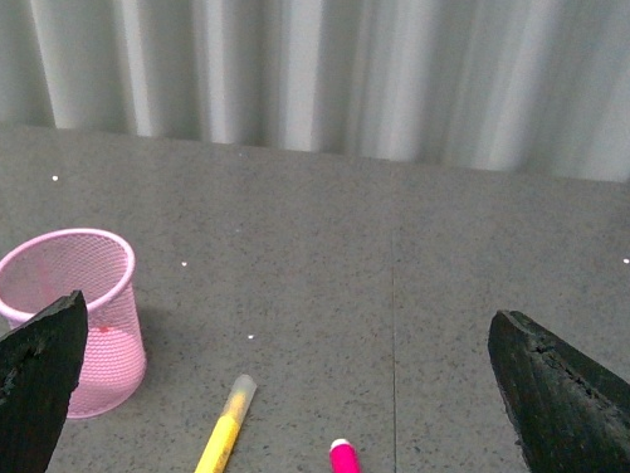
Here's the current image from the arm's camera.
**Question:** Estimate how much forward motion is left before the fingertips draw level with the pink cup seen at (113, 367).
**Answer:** 15.5 centimeters from the fingertips.

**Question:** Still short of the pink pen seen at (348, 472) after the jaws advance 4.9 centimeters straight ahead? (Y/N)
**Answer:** Y

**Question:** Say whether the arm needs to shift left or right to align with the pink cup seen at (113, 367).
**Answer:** Hmm, left.

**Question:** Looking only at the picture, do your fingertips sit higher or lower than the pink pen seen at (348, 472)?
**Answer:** The fingertips are higher in the picture.

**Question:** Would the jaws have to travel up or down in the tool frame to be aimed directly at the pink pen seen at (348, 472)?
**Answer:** Move the gripper down.

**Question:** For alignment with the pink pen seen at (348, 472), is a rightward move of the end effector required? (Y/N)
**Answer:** Y

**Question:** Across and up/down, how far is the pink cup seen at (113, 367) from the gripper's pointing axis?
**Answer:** You'd move 9.7 centimeters left and 18.6 centimeters down.

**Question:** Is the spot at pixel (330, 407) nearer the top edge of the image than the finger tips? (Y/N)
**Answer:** N.

